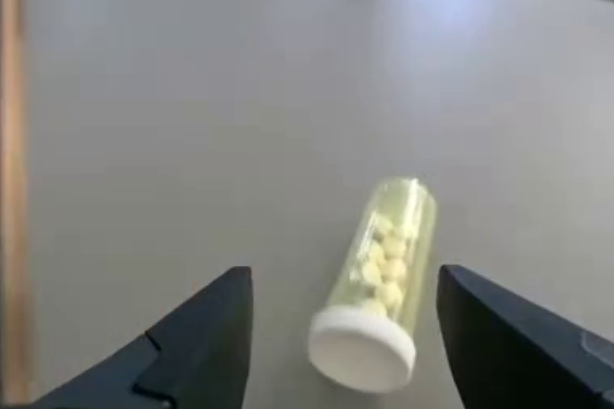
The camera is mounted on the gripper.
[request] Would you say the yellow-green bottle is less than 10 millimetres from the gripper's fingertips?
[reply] nope
